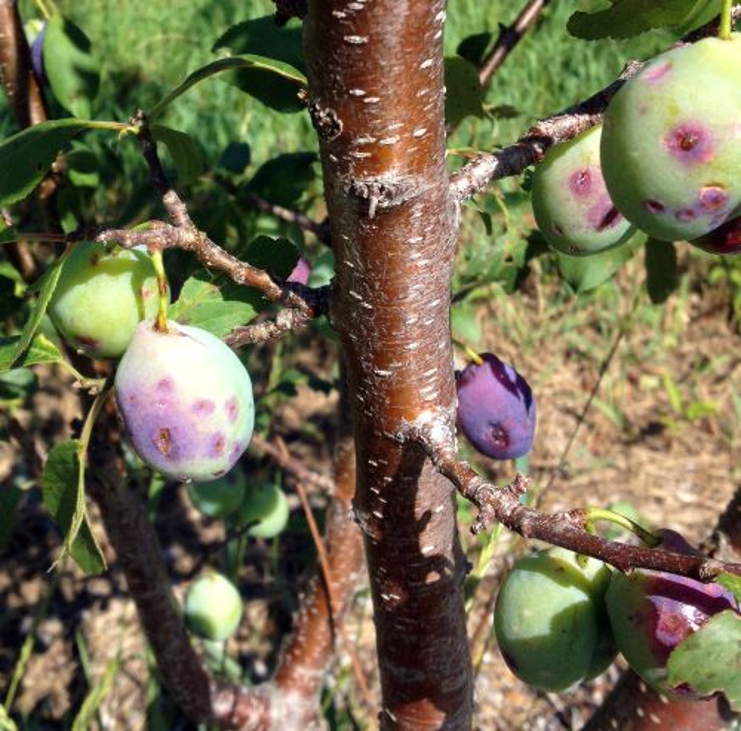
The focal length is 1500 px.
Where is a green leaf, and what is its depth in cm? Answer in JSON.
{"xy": [252, 70], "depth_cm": 44.0}
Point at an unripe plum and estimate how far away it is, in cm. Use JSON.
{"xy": [184, 401], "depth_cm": 37.3}
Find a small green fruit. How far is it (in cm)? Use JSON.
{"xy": [102, 298], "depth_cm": 39.7}
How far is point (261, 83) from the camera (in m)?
0.439
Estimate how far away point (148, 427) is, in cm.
37.7
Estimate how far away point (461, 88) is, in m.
0.485
